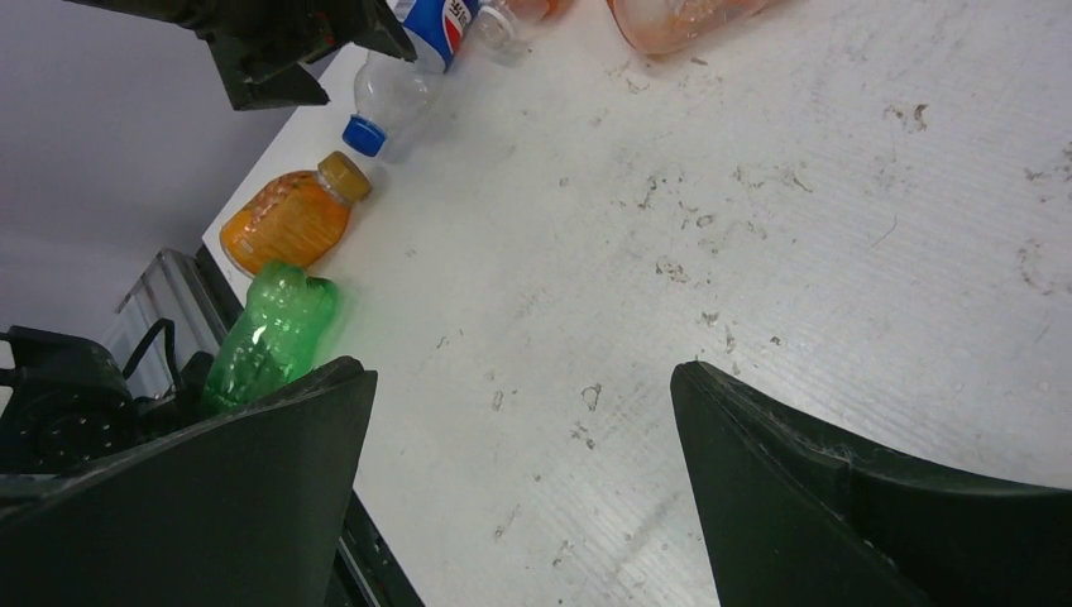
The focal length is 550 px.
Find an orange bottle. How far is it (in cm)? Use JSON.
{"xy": [288, 224], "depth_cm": 42.1}
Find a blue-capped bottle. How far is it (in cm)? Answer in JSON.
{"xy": [396, 85], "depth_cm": 43.9}
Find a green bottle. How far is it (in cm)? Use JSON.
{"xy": [292, 300], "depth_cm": 38.7}
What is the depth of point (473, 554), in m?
0.293
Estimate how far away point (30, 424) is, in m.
0.302
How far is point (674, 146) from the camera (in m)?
0.322
